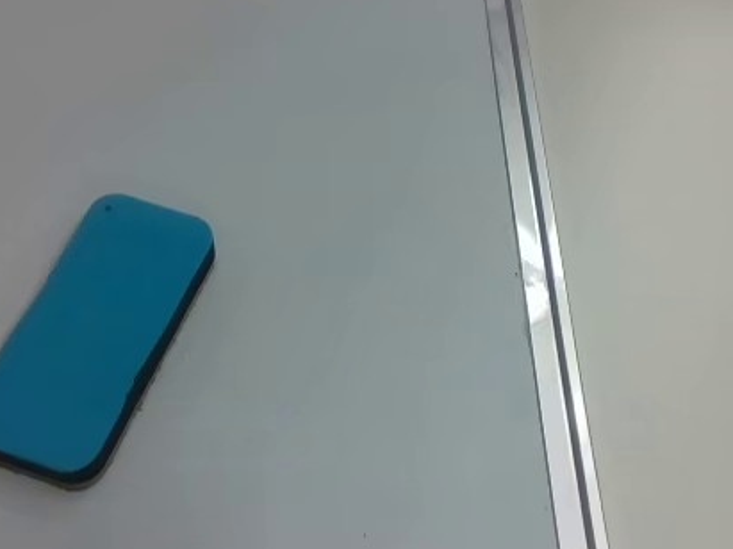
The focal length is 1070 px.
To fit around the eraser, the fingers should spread 51 mm.
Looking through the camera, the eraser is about 377 mm away.
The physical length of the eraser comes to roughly 113 mm.
